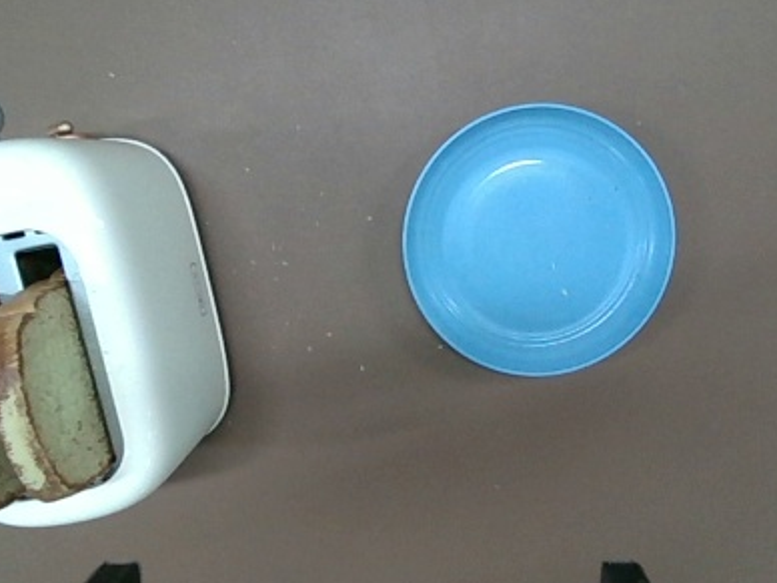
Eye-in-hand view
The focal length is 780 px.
In a 1x2 grid whose cells are indexed by increasing x, which cell contains the blue plate located at column 539, row 225, column 1 or column 0?
=> column 1
Where should a text box go to avoid covering the toaster, right or left?
=> right
With x increasing rightward, is the step dx from the image centre to the toaster positive?
=> no
